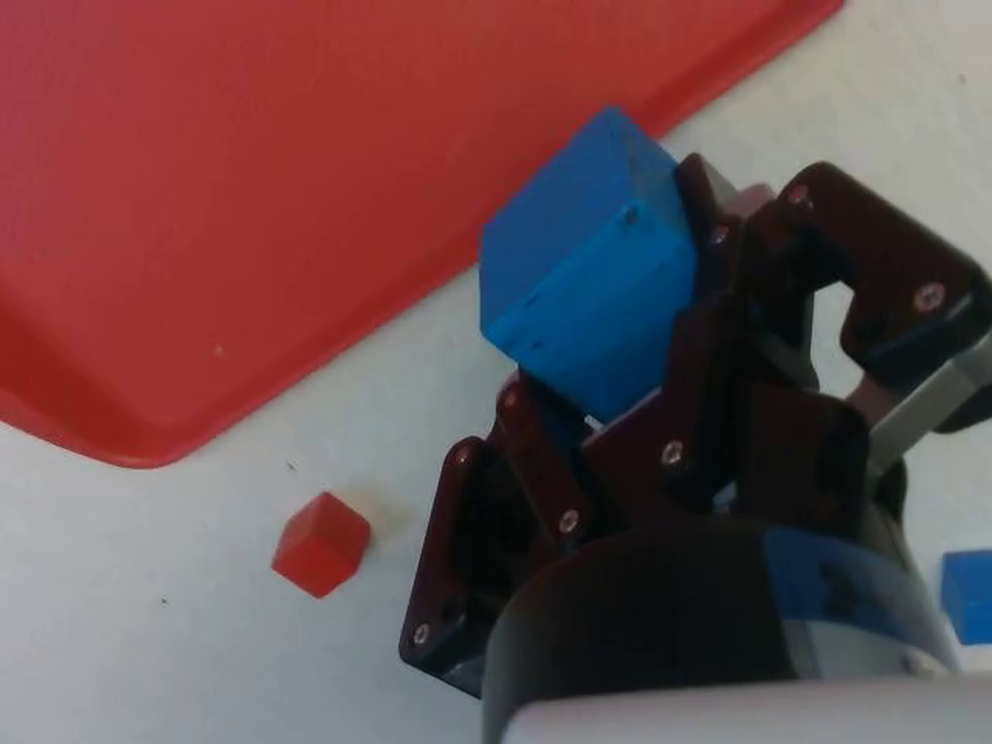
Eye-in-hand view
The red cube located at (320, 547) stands 3 cm high.
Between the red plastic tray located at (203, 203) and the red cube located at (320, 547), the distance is 15 cm.
